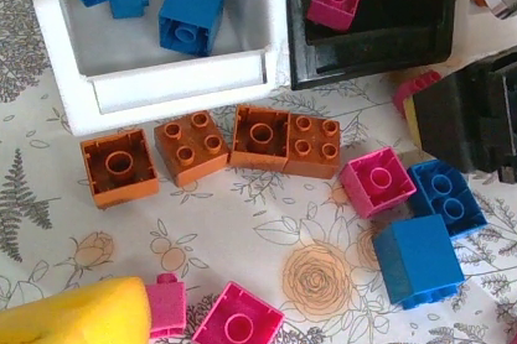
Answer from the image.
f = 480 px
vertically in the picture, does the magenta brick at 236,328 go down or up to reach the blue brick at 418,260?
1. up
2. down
1
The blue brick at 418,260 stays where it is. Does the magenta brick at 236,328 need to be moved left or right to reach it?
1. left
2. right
2
